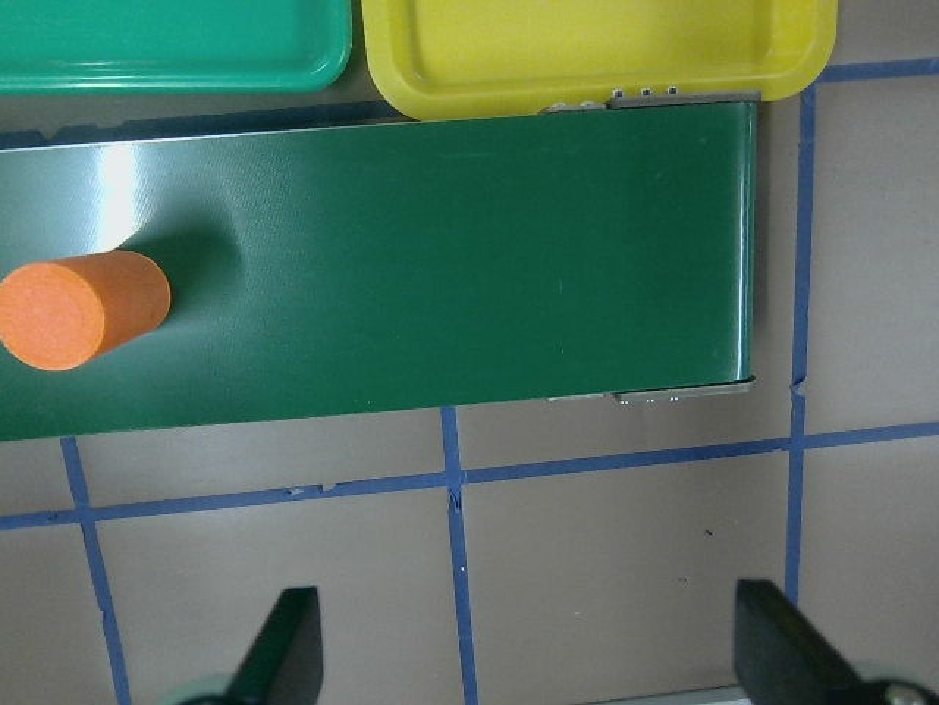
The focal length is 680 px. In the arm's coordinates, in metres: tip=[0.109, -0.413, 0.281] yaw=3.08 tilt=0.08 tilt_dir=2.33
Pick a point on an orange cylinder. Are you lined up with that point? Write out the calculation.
Orange cylinder: at (69, 309)
Spot straight below the gripper: (473, 398)
Error right in the picture ≈ -0.169 m
Error up in the picture ≈ 0.060 m
Picture right, in the arm's axes = (cos(yaw), sin(yaw)) = (cos(3.08), sin(3.08)) = (-0.998, 0.062)
Picture up, in the arm's axes = (-sin(yaw), cos(yaw)) = (-0.062, -0.998)
Move = error right · picture right + error up · picture up = -0.169 · (-0.998, 0.062) + 0.060 · (-0.062, -0.998) = (0.165, -0.070) m
Target = tip + move = (0.109, -0.413) + (0.165, -0.070) = (0.274, -0.483) m
Length of the move = √(0.165² + (-0.070)²) = 0.179 m
Lined up (within 0.02 m)? 0.179 ≥ 0.02, so no
